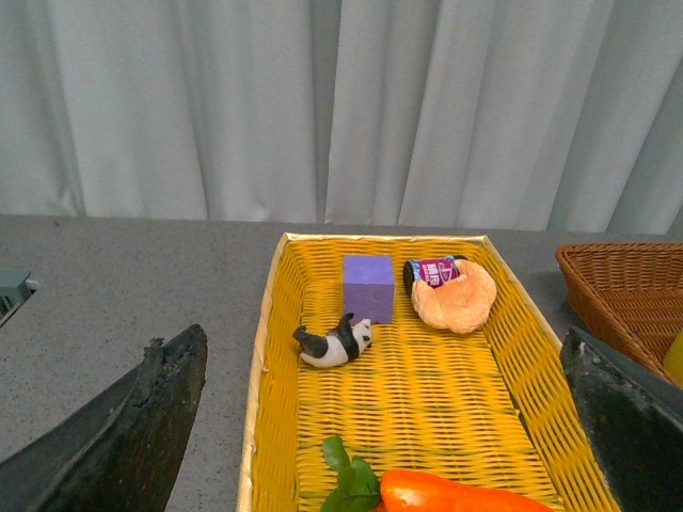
- What lateral offset separates the yellow basket seen at (268, 321) from the gripper's fingertips? Roughly is fine. Use a full sentence.
- The TCP must translate sideways to align with the yellow basket seen at (268, 321), by 8 cm left.
- From the fingertips, how far forward (along the gripper axis) is the yellow basket seen at (268, 321)? Roughly is fine. Use a full sentence.
- Measured along the approach axis, the fingertips are short of the yellow basket seen at (268, 321) by 25 cm.
